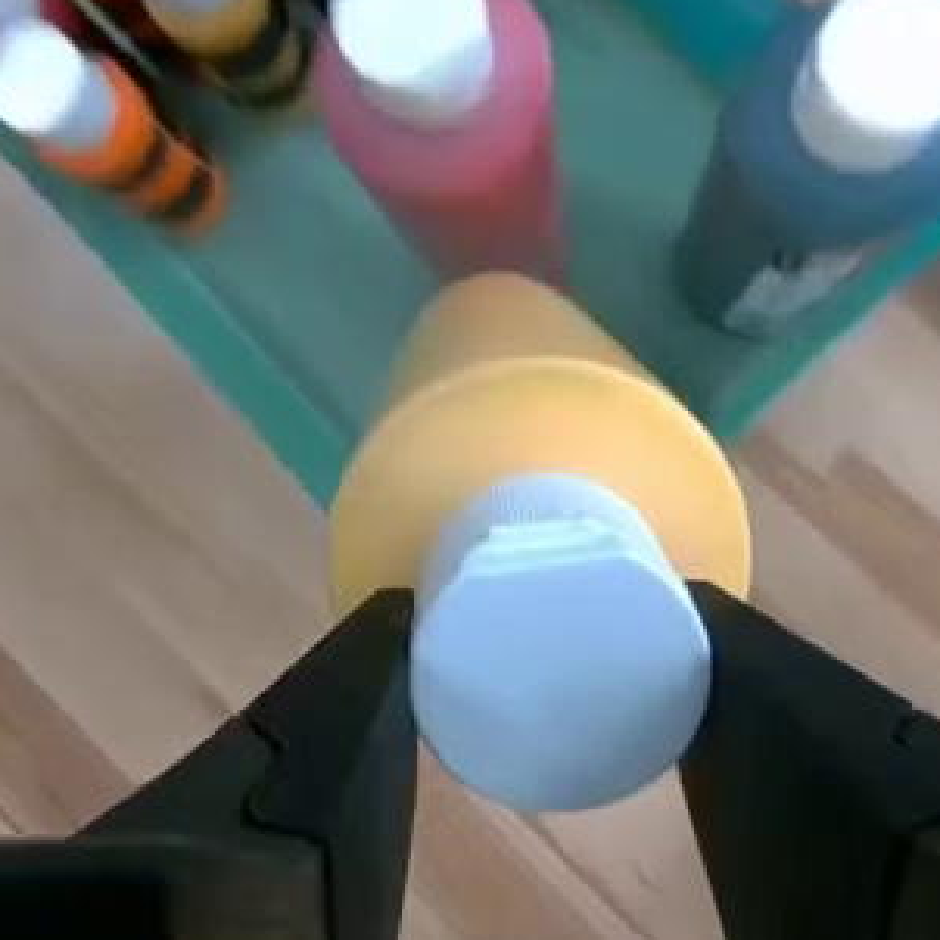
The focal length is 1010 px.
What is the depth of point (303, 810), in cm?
6.1
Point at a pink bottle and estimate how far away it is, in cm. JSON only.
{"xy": [434, 94], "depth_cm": 18.0}
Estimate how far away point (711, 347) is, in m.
0.325
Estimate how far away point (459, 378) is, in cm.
11.0
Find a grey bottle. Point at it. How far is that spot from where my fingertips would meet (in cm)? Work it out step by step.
Where the fingertips would meet: pixel (558, 619), depth ≈ 10.9 cm
Grey bottle: pixel (851, 126), depth ≈ 16.9 cm
Ahead = object depth − fingertip depth = 16.9 − 10.9 = 6.0 cm
Right of the fingertips ≈ 5.5 cm
Down from the fingertips ≈ -7.2 cm
Total distance = √(ahead² + right² + down²) = √(6.0² + 5.5² + (-7.2)²) = 10.9 cm
